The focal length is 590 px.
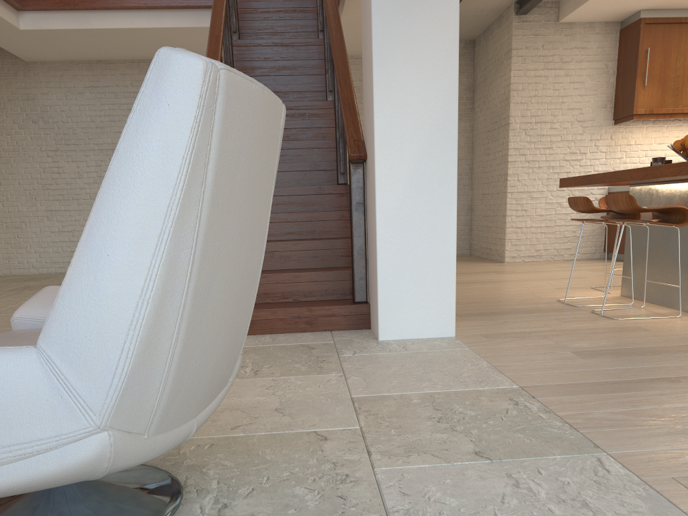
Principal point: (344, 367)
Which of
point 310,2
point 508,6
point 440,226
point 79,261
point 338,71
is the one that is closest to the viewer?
point 79,261

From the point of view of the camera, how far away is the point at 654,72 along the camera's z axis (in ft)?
22.3

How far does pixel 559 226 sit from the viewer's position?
7.59m

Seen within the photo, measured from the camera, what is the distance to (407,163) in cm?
312

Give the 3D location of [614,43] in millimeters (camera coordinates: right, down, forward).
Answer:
(3272, -3918, 7087)

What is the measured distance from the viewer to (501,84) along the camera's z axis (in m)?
7.42

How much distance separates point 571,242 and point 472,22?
10.3 ft

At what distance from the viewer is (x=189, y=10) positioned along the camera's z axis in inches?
266

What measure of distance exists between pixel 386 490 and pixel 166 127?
40.1 inches

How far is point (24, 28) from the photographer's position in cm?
667

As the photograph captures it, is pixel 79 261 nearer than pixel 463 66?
Yes

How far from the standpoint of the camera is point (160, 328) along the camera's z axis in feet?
3.43

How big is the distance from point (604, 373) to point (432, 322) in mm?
1065

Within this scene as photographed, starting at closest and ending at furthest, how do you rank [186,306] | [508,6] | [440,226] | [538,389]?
[186,306]
[538,389]
[440,226]
[508,6]

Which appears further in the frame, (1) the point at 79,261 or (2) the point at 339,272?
(2) the point at 339,272

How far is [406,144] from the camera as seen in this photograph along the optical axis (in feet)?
10.2

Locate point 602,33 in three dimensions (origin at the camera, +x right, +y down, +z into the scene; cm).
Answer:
(311, -401, 704)

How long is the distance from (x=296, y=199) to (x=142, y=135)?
3580mm

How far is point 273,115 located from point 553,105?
7.10 meters

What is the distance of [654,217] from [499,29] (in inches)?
188

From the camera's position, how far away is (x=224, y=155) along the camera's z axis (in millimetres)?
1051

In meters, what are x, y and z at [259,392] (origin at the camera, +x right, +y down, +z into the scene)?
(-0.35, 0.11, 2.45)

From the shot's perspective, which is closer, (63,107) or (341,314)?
(341,314)
